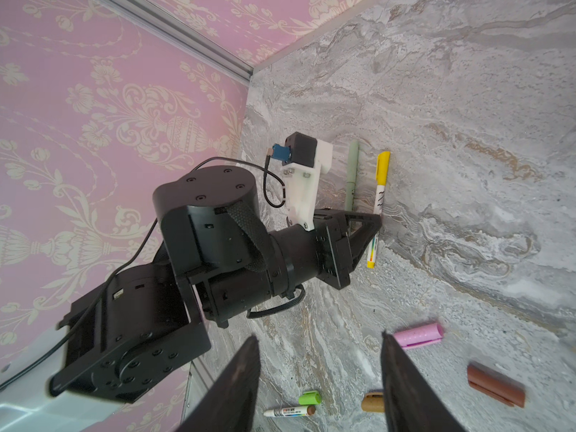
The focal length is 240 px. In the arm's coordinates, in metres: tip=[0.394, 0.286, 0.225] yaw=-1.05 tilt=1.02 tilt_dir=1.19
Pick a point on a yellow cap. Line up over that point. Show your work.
Yellow cap: at (384, 158)
Spot straight below the gripper: (465, 307)
Error right in the picture ≈ -0.065 m
Error up in the picture ≈ 0.166 m
Picture right, in the arm's axes = (cos(yaw), sin(yaw)) = (cos(-1.05), sin(-1.05)) = (0.498, -0.867)
Picture up, in the arm's axes = (-sin(yaw), cos(yaw)) = (0.867, 0.498)
Move = error right * picture right + error up * picture up = -0.065 * (0.498, -0.867) + 0.166 * (0.867, 0.498) = (0.112, 0.139) m
New position = tip + move = (0.394, 0.286) + (0.112, 0.139) = (0.506, 0.425) m
Distance to move = sqrt(0.112^2 + 0.139^2) = 0.179 m
Lined up before moving (within 0.02 m)? 0.179 >= 0.02, so no
